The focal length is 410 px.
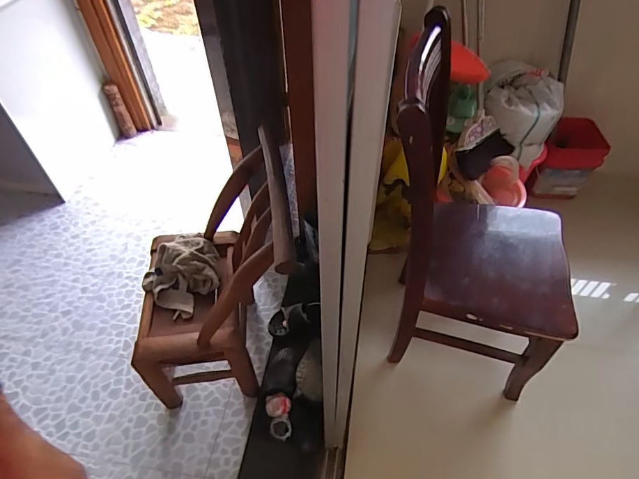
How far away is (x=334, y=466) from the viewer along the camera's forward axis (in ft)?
4.00

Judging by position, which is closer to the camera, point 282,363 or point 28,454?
point 28,454

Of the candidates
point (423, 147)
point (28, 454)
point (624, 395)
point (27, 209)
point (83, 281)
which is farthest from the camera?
point (27, 209)

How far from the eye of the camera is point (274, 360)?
1.43m

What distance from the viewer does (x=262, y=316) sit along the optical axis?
158.0 cm

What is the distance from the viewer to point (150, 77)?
2.44 meters

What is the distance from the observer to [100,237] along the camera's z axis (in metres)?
1.90

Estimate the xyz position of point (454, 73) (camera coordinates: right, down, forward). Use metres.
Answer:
(0.468, -0.573, 1.398)

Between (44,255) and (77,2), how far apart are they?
1237mm

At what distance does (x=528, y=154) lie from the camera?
1699 mm

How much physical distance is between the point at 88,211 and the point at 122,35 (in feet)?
3.17

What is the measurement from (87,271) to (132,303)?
1.012 feet

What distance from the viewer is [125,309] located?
1636 millimetres

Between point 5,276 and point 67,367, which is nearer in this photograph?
point 67,367

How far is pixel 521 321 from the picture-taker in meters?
1.01

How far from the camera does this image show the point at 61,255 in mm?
1851

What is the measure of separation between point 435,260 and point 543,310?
0.30m

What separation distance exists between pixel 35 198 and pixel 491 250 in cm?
216.0

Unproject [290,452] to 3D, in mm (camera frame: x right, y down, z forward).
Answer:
(-83, 630, 1210)

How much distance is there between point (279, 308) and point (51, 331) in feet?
2.85

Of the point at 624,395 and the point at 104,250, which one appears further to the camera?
the point at 104,250

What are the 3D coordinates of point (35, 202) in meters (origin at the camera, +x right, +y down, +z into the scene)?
(-1.445, -0.190, 2.112)

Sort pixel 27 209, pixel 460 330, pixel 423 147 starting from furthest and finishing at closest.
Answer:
pixel 27 209 → pixel 460 330 → pixel 423 147
